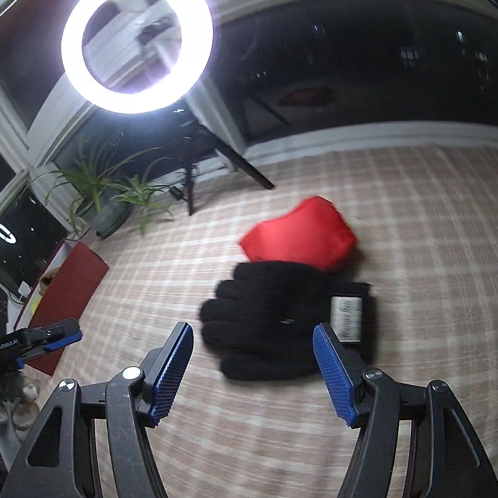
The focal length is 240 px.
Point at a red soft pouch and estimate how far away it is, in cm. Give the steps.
Position in the image: (299, 238)
Endpoints: (268, 261), (345, 220)
Size in pixels = √((345 − 268)² + (261 − 220)²) = 87 px
Physical size ≈ 9.6 cm
Distance = focal length × physical size ÷ size in pixels = 240 × 9.6 ÷ 87 = 26.5 cm
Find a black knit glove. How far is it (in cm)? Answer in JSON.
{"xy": [281, 317], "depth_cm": 22.1}
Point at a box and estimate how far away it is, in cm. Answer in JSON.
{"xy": [70, 285], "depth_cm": 39.4}
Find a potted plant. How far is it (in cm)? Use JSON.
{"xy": [104, 198], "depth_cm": 52.5}
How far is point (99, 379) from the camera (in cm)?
29.2
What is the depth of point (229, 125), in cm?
43.4
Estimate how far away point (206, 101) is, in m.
0.373
